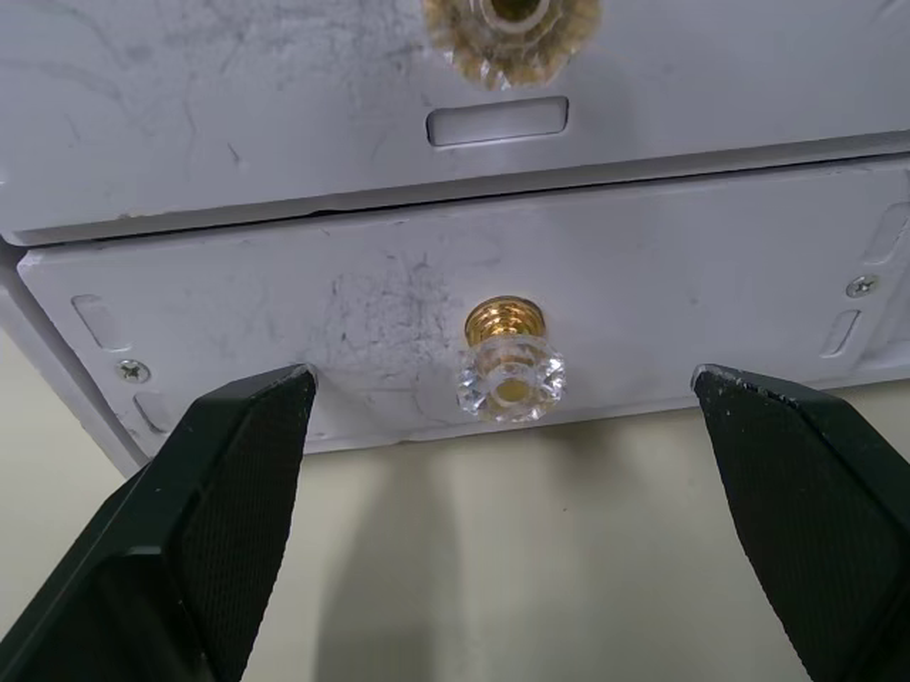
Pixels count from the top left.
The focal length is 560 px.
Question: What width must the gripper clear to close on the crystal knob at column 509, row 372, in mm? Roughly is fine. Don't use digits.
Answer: Sixteen millimetres

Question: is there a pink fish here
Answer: No

